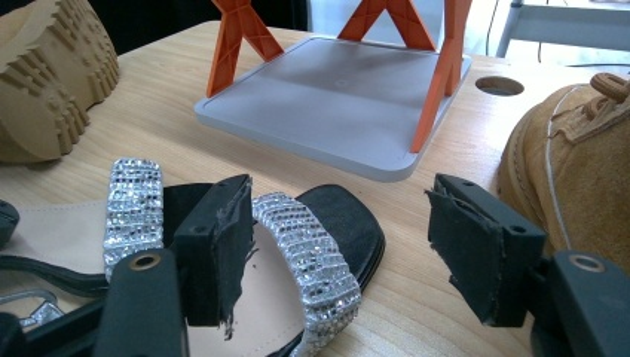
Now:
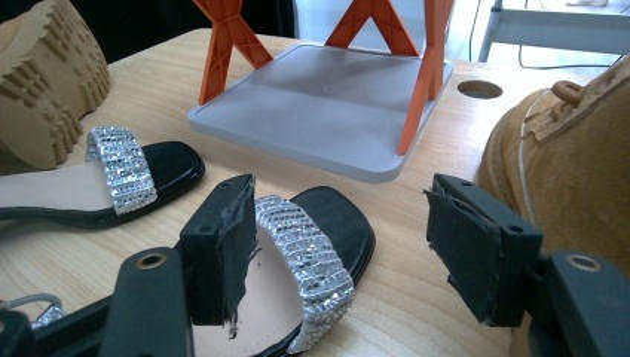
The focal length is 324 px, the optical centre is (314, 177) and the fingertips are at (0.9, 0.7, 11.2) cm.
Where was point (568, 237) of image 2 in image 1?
[610, 251]
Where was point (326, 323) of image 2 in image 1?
[329, 332]
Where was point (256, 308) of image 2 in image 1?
[255, 312]
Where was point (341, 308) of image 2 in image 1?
[346, 316]
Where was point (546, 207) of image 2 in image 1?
[580, 215]
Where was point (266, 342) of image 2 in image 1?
[266, 350]
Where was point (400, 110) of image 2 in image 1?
[414, 106]
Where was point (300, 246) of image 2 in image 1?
[304, 247]
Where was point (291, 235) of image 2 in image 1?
[295, 236]
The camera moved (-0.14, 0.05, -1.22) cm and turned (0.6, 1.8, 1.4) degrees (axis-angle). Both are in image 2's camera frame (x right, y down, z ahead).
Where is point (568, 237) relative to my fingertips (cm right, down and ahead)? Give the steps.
Match in image 1: (610, 251)
Lens distortion: small
Corrected for the turn = (610, 251) rotated by (-0.6, -1.8, -1.4) degrees = (594, 246)
Disparity in x = 594 − 568 = 26 px
Pixels from centre = 594 − 314 = 280 px
Depth = (focal length × move right − pixels from centre × move ahead) / disparity = (324 × (-0.14) − 280 × (-1.22)) / 26 = (-45.36 − (-341.6)) / 26 = 296.24 / 26 = 11.4 cm
Right of the camera = (x − centre x) × depth / focal length = (568 − 314) × 11.4 / 324 = 8.9 cm
Down from the camera = (y − centre y) × depth / focal length = (237 − 177) × 11.4 / 324 = 2.1 cm
From the fingertips = (right, down, depth) − fingertips = (8.9, 2.1, 11.4) − (0.9, 0.7, 11.2) = (8.0, 1.4, 0.2) cm
Between the fingers? no
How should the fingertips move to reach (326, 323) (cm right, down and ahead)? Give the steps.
Match in image 1: (329, 332)
Lens distortion: small
Corrected for the turn = (329, 332) rotated by (-0.6, -1.8, -1.4) degrees = (323, 336)
Disparity in y = 336 − 323 = 13 px
Pixels from centre = 336 − 177 = 159 px
Depth = (focal length × move down − pixels from centre × move ahead) / disparity = (324 × 0.05 − 159 × (-1.22)) / 13 = (16.2 − (-193.98)) / 13 = 210.18 / 13 = 16.2 cm
Right of the camera = (x − centre x) × depth / focal length = (326 − 314) × 16.2 / 324 = 0.6 cm
Down from the camera = (y − centre y) × depth / focal length = (323 − 177) × 16.2 / 324 = 7.3 cm
From the fingertips = (right, down, depth) − fingertips = (0.6, 7.3, 16.2) − (0.9, 0.7, 11.2) = (-0.3, 6.6, 5.0) cm
Between the fingers? no
